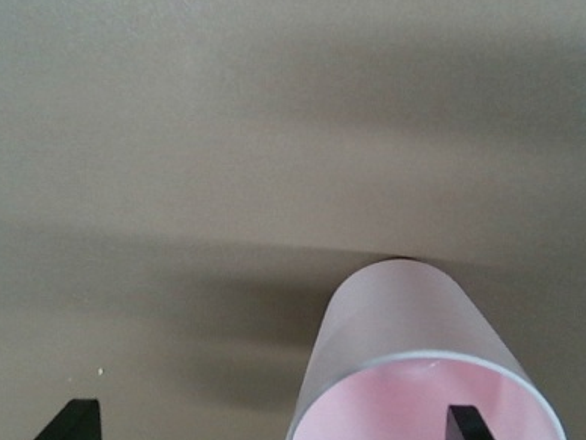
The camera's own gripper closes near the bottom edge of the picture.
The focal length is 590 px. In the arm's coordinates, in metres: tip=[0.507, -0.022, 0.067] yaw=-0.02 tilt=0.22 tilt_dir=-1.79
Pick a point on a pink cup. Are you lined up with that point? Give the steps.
Pink cup: at (405, 348)
Going straight down, the gripper lands at: (293, 313)
Offset right in the picture ~ 0.035 m
Offset up in the picture ~ 0.031 m, ignoring height (the point only appears below the landing spot because of the viewpoint)
Picture right, in the arm's axes = (cos(yaw), sin(yaw)) = (cos(-0.02), sin(-0.02)) = (1.000, -0.020)
Picture up, in the arm's axes = (-sin(yaw), cos(yaw)) = (0.020, 1.000)
Move = offset right * picture right + offset up * picture up = 0.035 * (1.000, -0.020) + 0.031 * (0.020, 1.000) = (0.036, 0.030) m
Goal = tip + move = (0.507, -0.022) + (0.036, 0.030) = (0.543, 0.008) m
Length of the move = sqrt(0.036**2 + 0.030**2) = 0.047 m
Lined up (within 0.02 m)? 0.047 >= 0.02, so no
